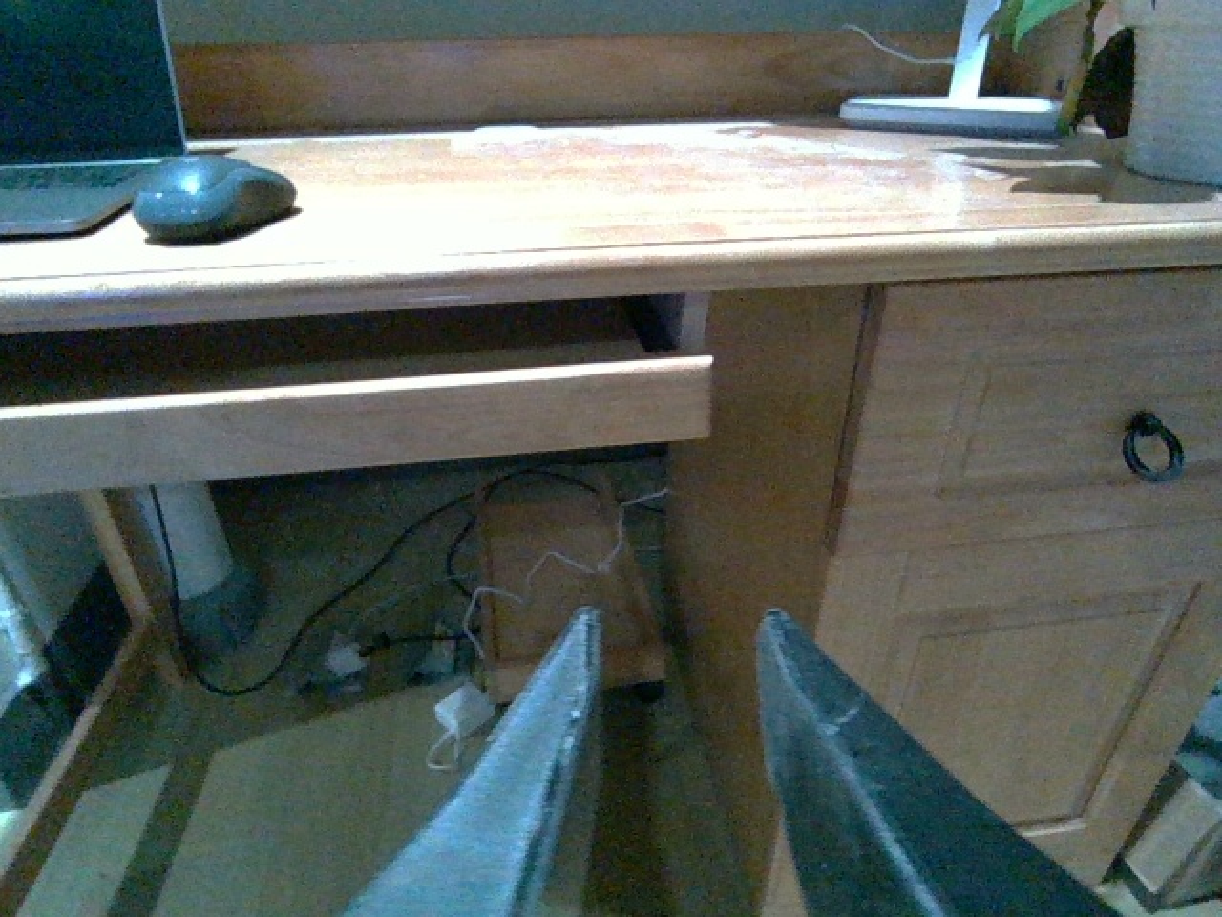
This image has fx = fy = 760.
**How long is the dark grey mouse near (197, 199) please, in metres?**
0.085 m

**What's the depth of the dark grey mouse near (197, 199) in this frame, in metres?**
0.395 m

